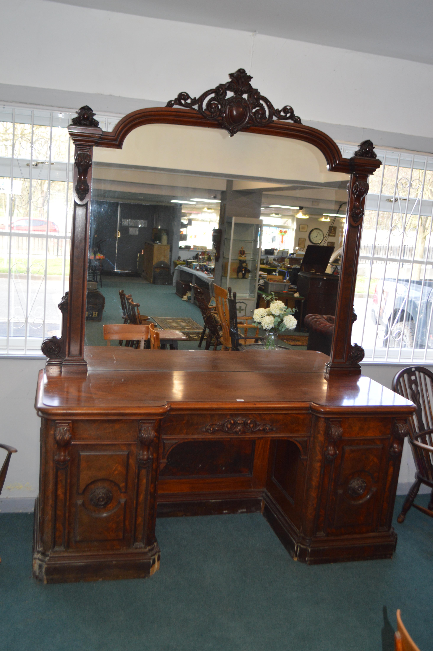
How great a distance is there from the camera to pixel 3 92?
2781 mm

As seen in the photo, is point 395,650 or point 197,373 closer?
point 395,650

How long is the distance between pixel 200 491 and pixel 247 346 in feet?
3.12

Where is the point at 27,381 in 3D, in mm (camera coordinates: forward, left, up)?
(3080, 1140, -336)

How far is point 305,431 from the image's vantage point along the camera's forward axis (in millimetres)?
2670

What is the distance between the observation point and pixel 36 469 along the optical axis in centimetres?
312

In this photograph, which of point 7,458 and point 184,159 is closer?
point 7,458

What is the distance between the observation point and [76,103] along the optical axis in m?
2.88

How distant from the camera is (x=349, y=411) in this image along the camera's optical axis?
2.62 meters

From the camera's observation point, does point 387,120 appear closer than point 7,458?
No

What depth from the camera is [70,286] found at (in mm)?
2662

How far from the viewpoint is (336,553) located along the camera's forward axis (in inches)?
110

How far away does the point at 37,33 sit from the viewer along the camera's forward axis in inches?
109

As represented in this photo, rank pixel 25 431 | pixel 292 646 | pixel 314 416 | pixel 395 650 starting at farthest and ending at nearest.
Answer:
pixel 25 431 > pixel 314 416 > pixel 292 646 > pixel 395 650

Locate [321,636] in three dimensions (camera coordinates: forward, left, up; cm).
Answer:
(229, -47, -139)

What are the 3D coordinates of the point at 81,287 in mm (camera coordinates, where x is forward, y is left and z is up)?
(2672, 703, 197)

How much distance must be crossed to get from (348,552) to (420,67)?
304 centimetres

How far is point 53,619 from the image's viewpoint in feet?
7.32

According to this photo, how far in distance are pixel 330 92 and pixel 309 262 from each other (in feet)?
3.66

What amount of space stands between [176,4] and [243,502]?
2.92 metres

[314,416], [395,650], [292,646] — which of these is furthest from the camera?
[314,416]

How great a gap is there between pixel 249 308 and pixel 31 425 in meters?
1.50

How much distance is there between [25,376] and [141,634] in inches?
62.2
